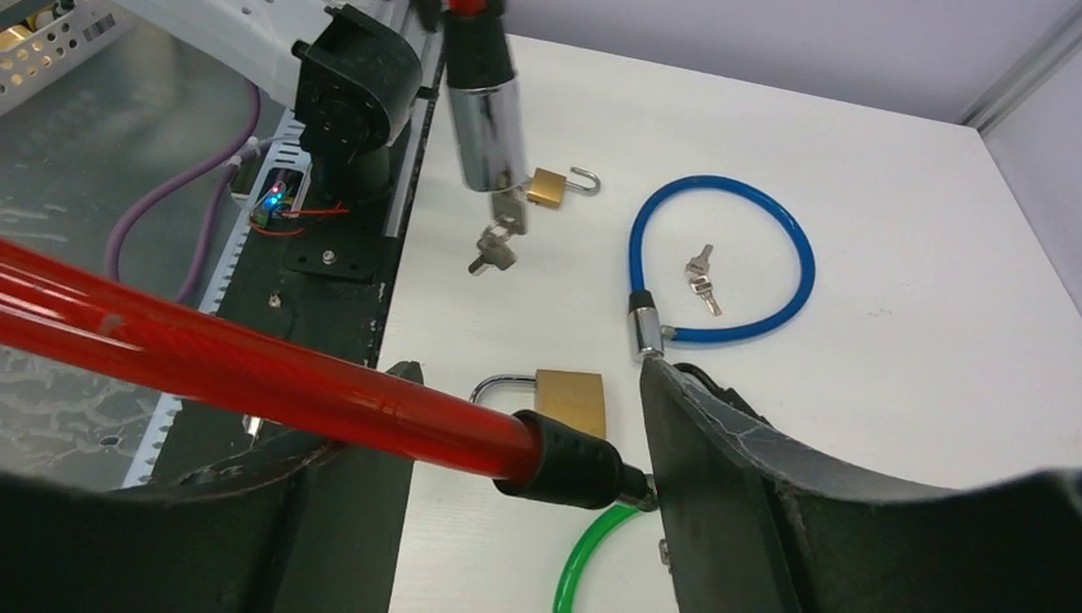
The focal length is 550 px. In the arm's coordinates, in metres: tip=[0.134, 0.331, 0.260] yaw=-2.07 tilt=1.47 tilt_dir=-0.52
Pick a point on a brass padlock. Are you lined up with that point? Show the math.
Brass padlock: at (569, 396)
Where the gripper would land if lowered straight down: (461, 542)
Error right in the picture ≈ 0.071 m
Error up in the picture ≈ 0.100 m
Picture right, in the arm's axes = (cos(yaw), sin(yaw)) = (cos(-2.07), sin(-2.07)) = (-0.479, -0.878)
Picture up, in the arm's axes = (-sin(yaw), cos(yaw)) = (0.878, -0.479)
Move = error right × picture right + error up × picture up = 0.071 × (-0.479, -0.878) + 0.100 × (0.878, -0.479) = (0.054, -0.110) m
Goal = tip + move = (0.134, 0.331) + (0.054, -0.110) = (0.188, 0.221) m
Distance to move = √(0.054² + (-0.110)²) = 0.123 m
Lined up (within 0.02 m)? 0.123 ≥ 0.02, so no
